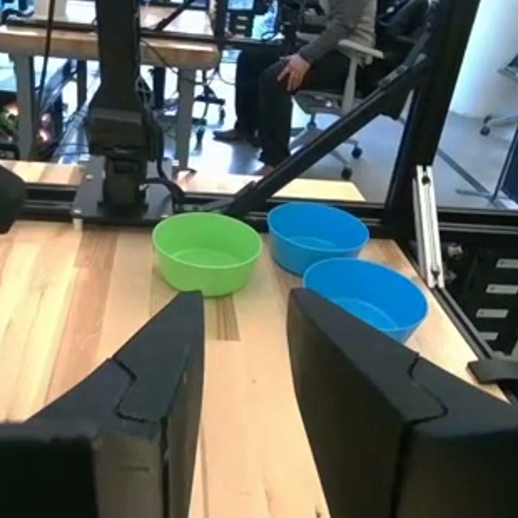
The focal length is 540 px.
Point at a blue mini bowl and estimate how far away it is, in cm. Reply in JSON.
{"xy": [355, 283], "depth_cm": 57.0}
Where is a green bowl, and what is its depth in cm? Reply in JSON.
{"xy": [209, 248], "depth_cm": 63.4}
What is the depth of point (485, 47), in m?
3.438
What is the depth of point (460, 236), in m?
0.709
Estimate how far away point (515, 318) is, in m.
0.768
